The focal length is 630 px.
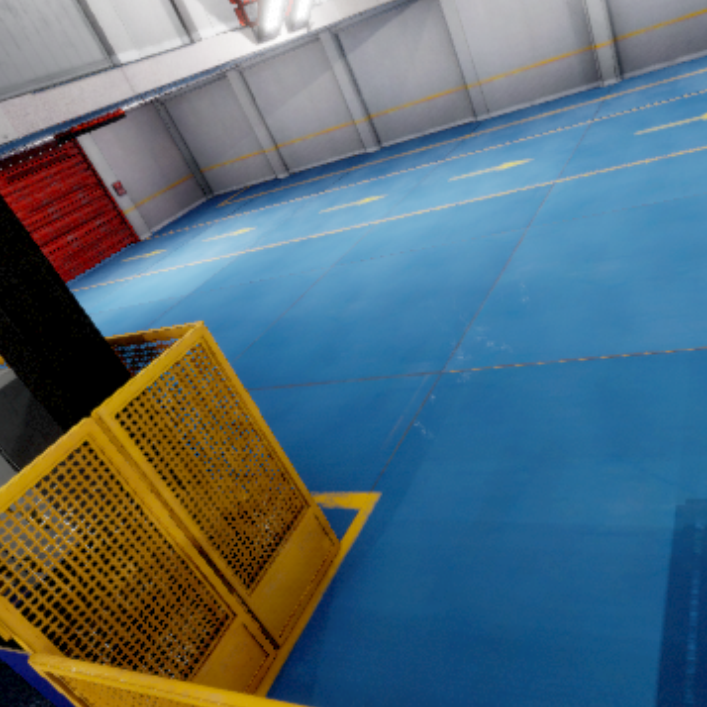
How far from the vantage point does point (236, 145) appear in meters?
24.4

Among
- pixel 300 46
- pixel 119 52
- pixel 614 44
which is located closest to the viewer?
pixel 119 52

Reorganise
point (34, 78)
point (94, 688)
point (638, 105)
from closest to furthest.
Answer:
point (94, 688) → point (34, 78) → point (638, 105)

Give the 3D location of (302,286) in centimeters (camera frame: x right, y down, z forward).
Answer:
(-86, -124, 1208)

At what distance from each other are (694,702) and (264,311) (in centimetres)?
953

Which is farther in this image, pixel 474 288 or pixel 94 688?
pixel 474 288

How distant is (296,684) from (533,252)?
6663 mm

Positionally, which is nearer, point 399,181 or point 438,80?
point 399,181

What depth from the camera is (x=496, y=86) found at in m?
18.4

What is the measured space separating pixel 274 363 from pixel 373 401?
8.38ft

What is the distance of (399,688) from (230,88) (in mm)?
22552

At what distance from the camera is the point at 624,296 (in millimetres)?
6929

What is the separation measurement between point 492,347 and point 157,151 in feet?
68.0

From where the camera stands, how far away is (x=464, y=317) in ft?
26.9

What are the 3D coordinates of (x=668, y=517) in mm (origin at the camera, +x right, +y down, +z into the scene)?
(2229, 1165, 4158)

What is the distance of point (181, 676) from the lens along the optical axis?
13.8 ft

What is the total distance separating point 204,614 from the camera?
4636 millimetres

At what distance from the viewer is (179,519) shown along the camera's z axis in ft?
14.0

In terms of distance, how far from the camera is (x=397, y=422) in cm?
675

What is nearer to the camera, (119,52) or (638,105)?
(119,52)

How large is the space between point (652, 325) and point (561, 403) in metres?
1.43

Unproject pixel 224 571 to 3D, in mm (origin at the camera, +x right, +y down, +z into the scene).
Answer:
(-833, 1481, 4508)

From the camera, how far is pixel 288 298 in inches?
465
